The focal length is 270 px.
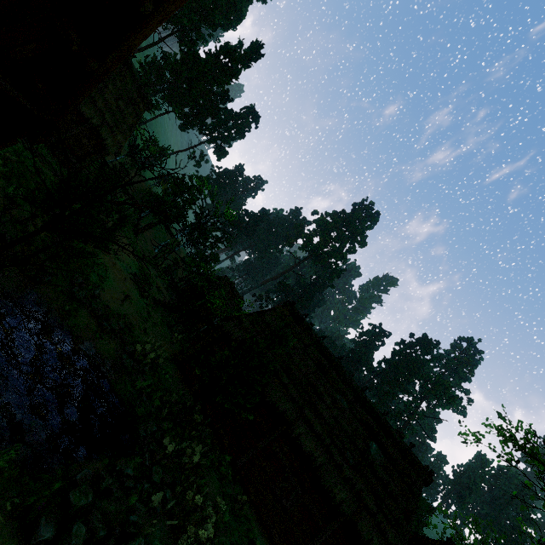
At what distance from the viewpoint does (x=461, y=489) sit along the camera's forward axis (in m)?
72.1

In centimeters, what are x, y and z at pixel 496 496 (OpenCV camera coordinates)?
(6191, 6168, 7519)

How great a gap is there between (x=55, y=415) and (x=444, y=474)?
342 ft

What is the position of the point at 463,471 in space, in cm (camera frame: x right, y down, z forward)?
(5231, 5441, 7456)

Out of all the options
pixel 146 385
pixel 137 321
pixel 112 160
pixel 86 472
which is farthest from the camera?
pixel 112 160

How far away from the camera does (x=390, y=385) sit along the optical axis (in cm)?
6362

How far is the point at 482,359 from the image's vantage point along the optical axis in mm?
76500

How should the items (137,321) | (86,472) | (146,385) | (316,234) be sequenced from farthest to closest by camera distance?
(316,234), (137,321), (146,385), (86,472)

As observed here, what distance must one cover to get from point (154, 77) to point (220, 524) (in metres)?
65.4

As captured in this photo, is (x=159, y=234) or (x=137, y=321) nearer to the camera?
(x=137, y=321)

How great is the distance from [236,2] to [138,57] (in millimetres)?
46054

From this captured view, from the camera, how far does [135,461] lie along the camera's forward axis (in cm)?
804

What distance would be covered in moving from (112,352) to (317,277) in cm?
6638

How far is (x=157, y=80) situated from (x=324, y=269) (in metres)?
57.1

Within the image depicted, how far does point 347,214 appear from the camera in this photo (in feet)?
252

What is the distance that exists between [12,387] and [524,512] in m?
116

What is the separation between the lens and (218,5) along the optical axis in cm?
4912

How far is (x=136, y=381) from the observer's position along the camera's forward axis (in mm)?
11094

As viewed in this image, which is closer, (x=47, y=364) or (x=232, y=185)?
(x=47, y=364)

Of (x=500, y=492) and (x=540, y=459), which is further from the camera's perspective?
(x=500, y=492)

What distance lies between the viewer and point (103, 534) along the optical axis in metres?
5.38

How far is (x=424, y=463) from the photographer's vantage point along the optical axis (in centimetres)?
7788

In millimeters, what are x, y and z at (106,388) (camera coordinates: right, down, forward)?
(-5917, 4152, 9734)
